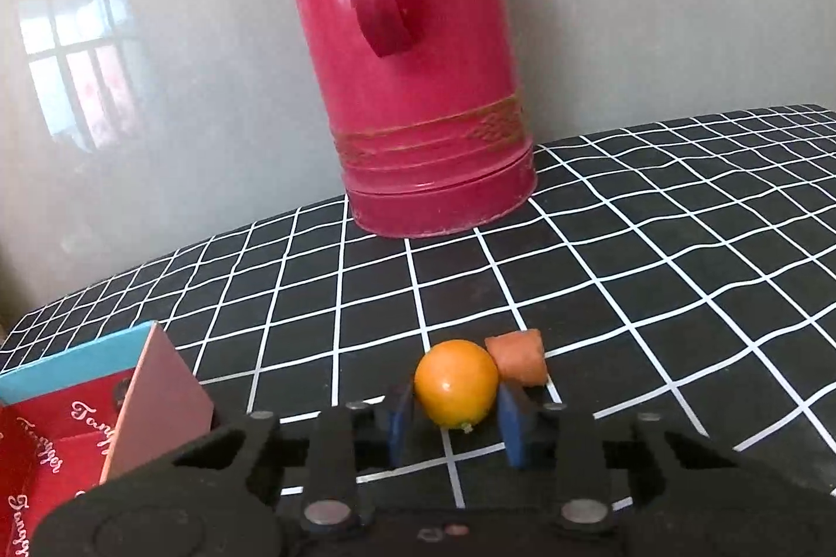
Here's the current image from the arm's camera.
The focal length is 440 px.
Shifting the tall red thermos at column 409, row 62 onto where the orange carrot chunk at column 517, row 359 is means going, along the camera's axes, 5.2 centimeters to the right, 15.9 centimeters down and 6.7 centimeters back.
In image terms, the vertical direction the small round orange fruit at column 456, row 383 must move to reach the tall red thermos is up.
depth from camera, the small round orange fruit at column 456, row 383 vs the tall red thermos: closer
